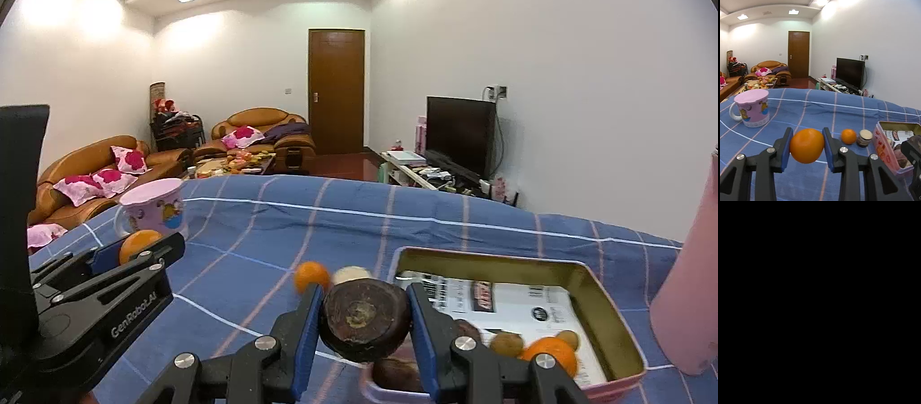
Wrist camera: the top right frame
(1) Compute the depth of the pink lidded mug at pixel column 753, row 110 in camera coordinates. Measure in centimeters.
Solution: 21.3 cm
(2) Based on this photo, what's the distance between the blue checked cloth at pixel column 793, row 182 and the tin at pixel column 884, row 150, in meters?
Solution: 0.181 m
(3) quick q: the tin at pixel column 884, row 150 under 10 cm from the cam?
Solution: nope
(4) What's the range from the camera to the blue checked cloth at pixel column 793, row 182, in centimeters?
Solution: 12.1 cm
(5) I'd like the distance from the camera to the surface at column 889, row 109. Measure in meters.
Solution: 0.290 m
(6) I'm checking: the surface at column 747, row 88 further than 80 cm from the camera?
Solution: yep
